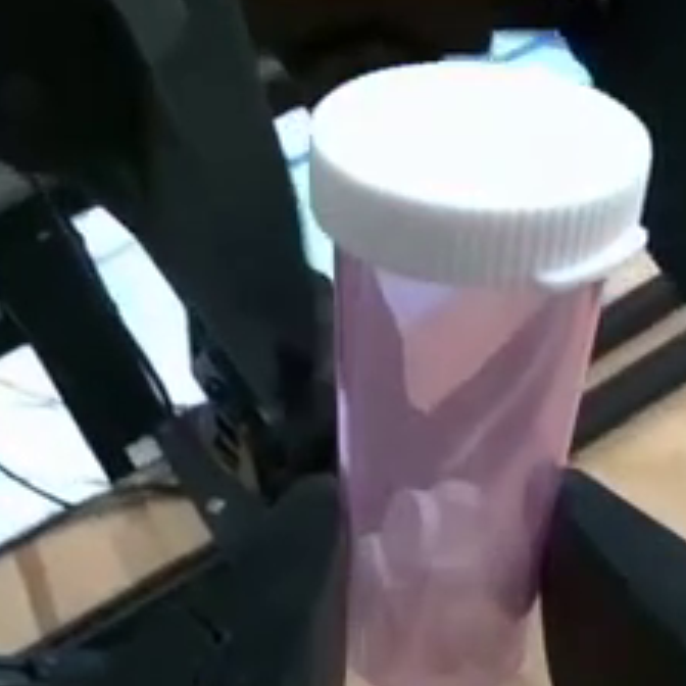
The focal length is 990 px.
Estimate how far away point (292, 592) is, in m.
0.076
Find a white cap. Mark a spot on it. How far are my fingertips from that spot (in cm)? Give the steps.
Where the fingertips would meet: at (449, 512), depth ≈ 10.9 cm
White cap: at (479, 179), depth ≈ 7.4 cm
Ahead = object depth - fingertip depth = 7.4 - 10.9 = -3.5 cm
Right of the fingertips ≈ -0.1 cm
Down from the fingertips ≈ -3.1 cm
Distance = √(ahead² + right² + down²) = √((-3.5)² + (-0.1)² + (-3.1)²) = 4.7 cm
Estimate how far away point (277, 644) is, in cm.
6.7
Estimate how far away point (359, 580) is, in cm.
10.2
